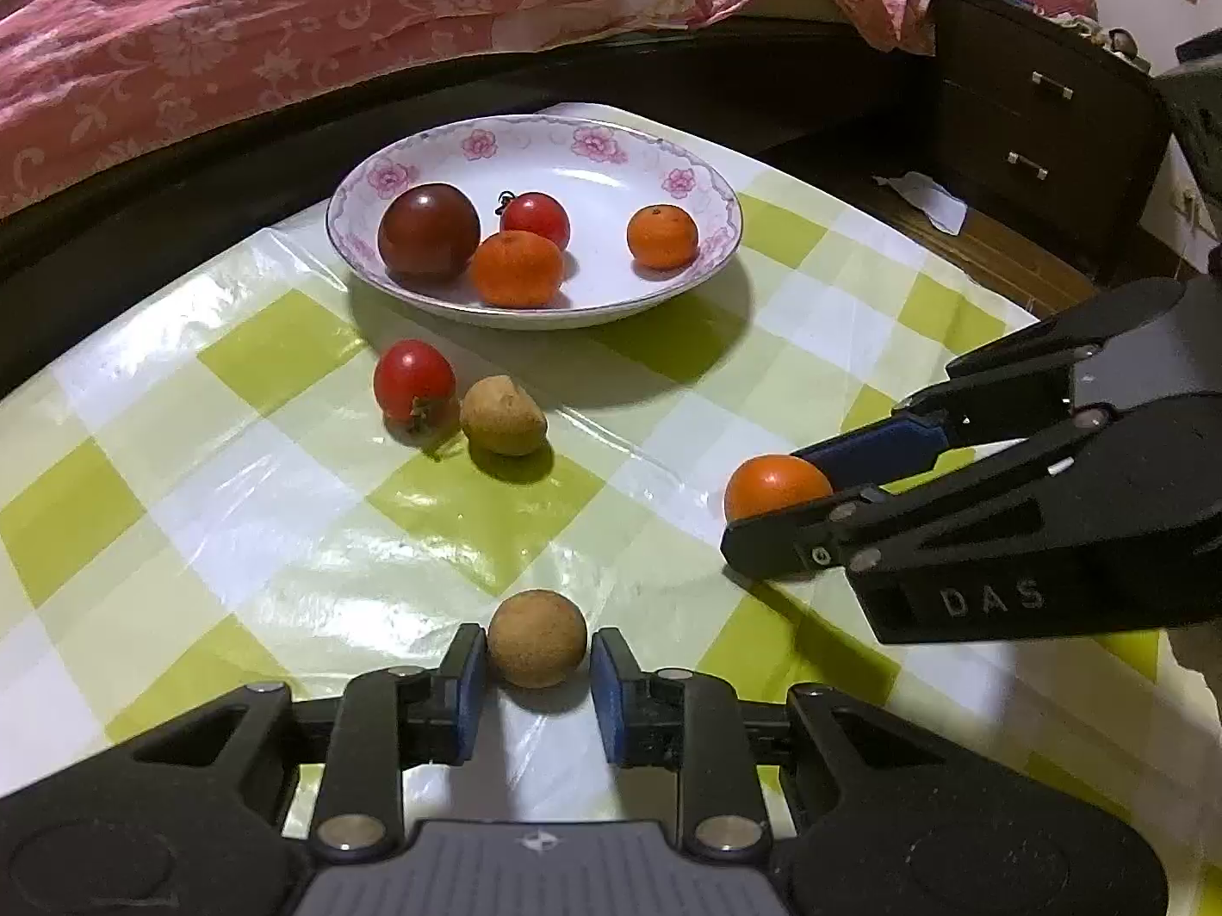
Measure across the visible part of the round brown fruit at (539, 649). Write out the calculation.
Actual size ≈ 2.5 cm
Edge pixels: (531, 589), (545, 688)
Apparent size = sqrt((545 - 531)^2 + (688 - 589)^2) = 100 px
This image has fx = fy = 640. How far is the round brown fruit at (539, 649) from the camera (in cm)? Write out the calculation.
Depth = focal length * actual size / apparent size = 640 * 2.5 / 100 = 16.0 cm
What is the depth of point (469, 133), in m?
0.309
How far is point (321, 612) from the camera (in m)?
0.177
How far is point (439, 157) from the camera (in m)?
0.305
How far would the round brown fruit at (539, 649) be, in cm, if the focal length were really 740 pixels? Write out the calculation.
Depth = focal length * actual size / apparent size = 740 * 2.5 / 100 = 18.5 cm
